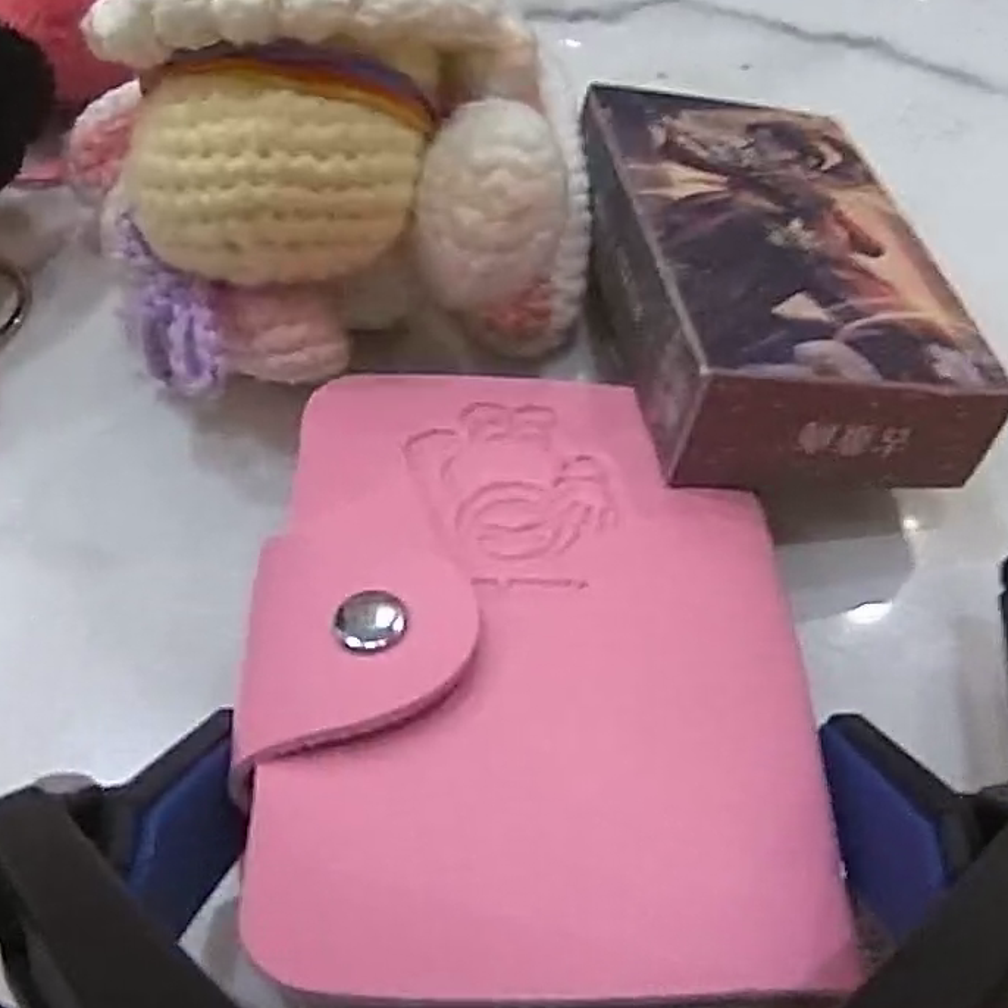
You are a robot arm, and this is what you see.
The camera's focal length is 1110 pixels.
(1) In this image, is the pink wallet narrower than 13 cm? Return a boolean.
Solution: true
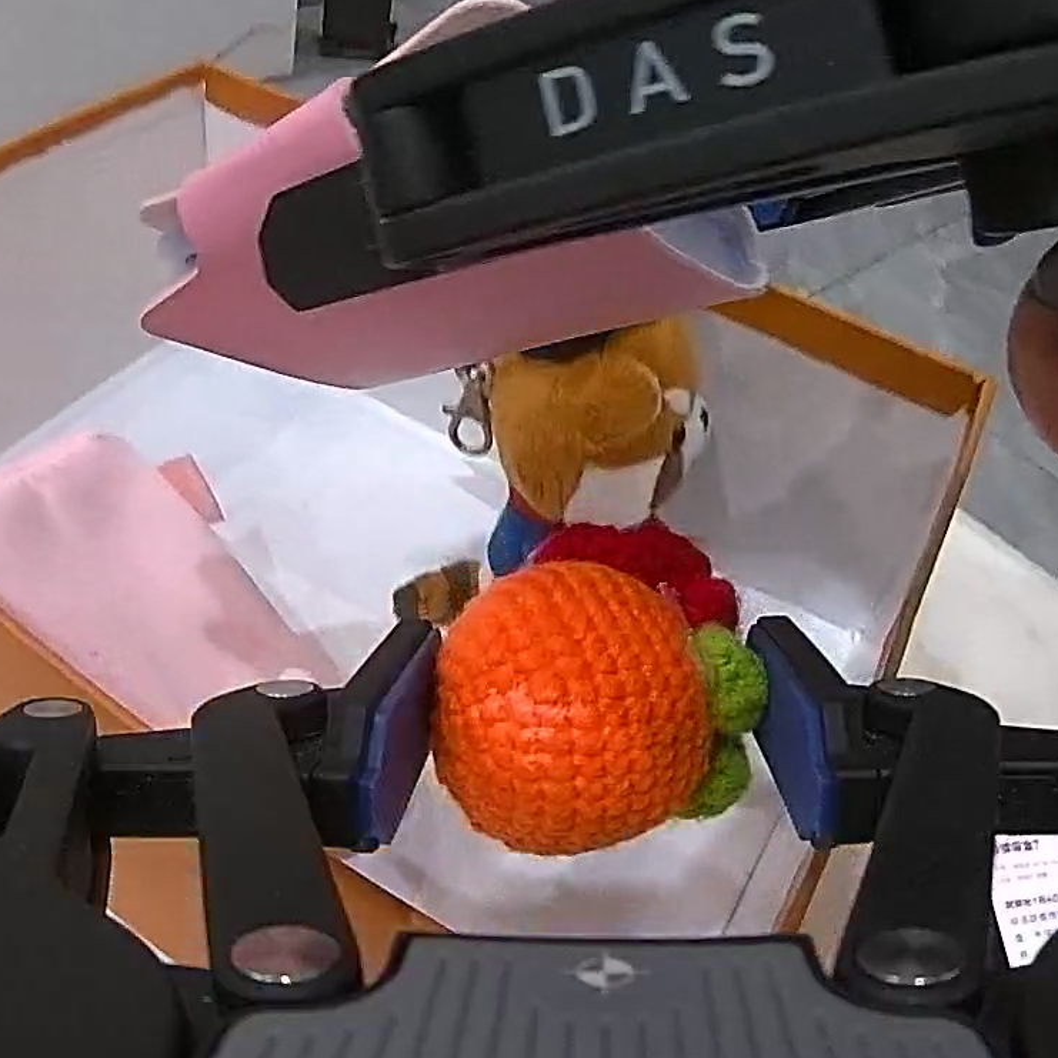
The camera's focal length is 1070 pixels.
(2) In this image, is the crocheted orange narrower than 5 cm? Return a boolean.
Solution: true
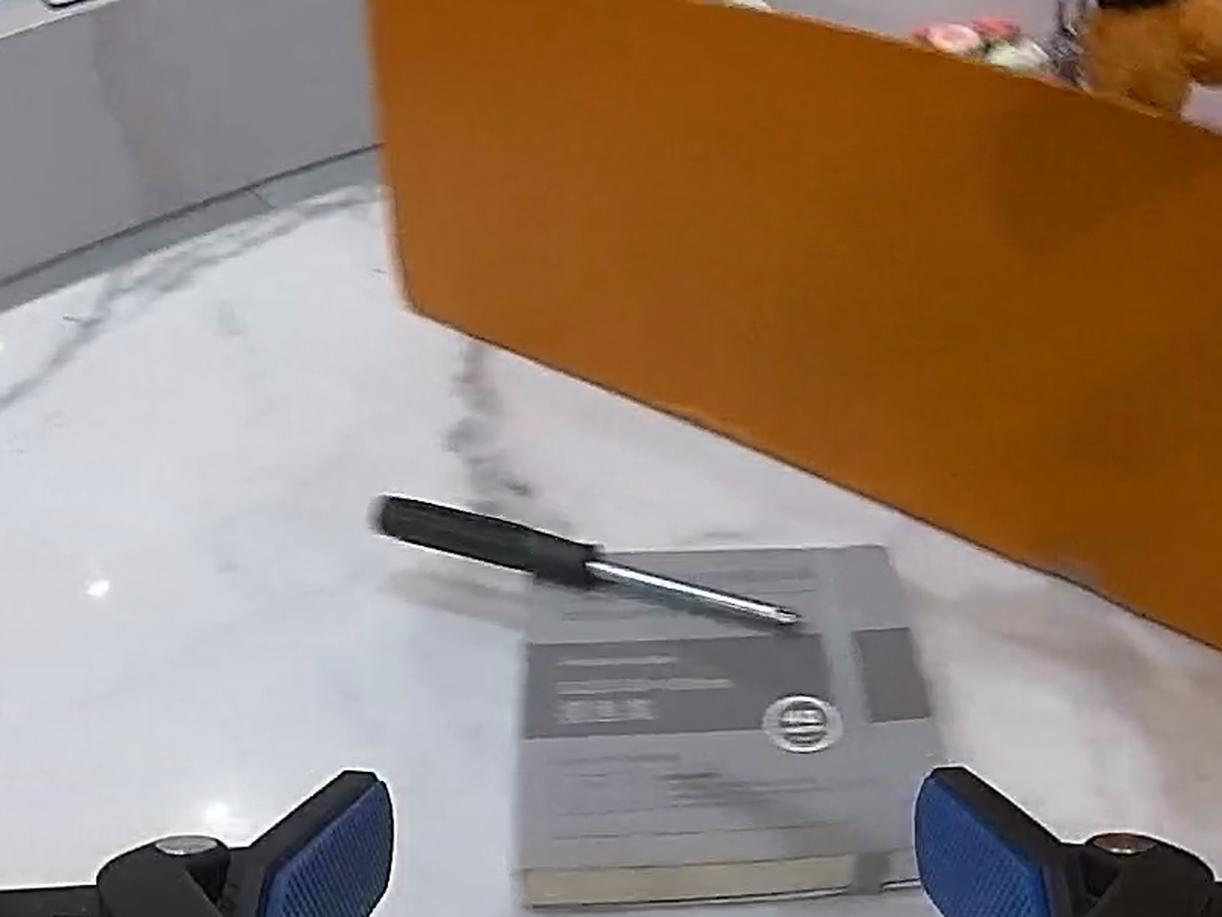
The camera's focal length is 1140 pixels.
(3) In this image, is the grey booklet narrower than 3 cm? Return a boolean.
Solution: false
